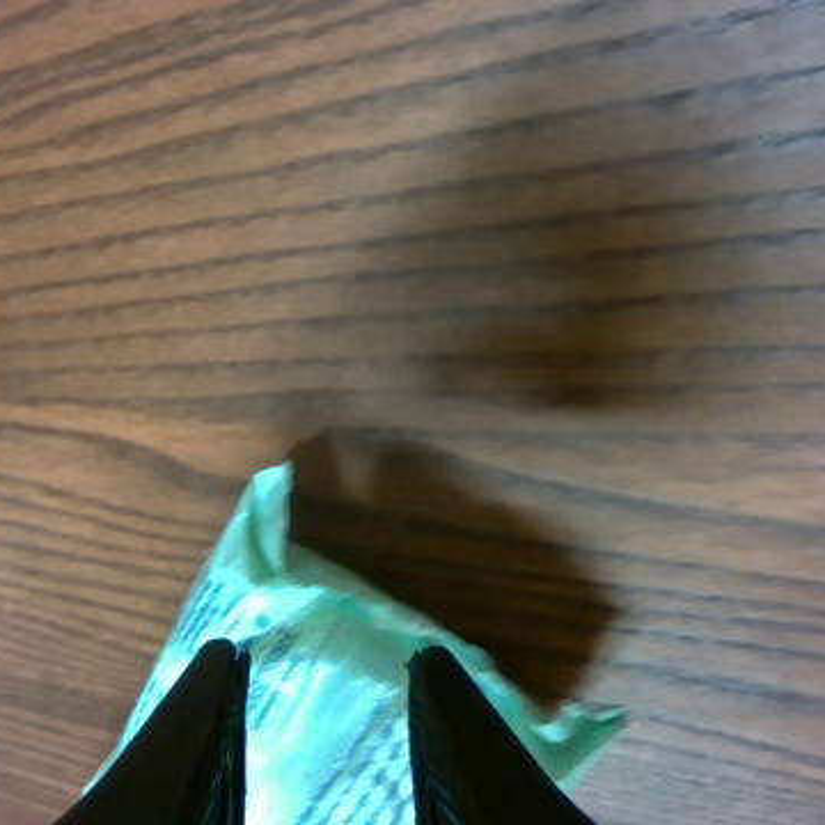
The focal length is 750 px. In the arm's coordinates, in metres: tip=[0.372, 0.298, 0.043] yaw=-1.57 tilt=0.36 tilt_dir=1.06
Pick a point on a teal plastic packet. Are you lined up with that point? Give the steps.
Teal plastic packet: at (321, 629)
Where the gripper would land: (430, 533)
Error right in the image ≈ -0.012 m
Error up in the image ≈ -0.007 m
Image right, in the arm's axes = (cos(yaw), sin(yaw)) = (cos(-1.57), sin(-1.57)) = (0.001, -1.000)
Image up, in the arm's axes = (-sin(yaw), cos(yaw)) = (1.000, 0.001)
Move = error right × image right + error up × image up = -0.012 × (0.001, -1.000) + (-0.007) × (1.000, 0.001) = (-0.007, 0.012) m
Goal = tip + move = (0.372, 0.298) + (-0.007, 0.012) = (0.365, 0.310) m
Length of the move = √((-0.007)² + 0.012²) = 0.014 m
Lined up (within 0.02 m)? 0.014 < 0.02, so yes
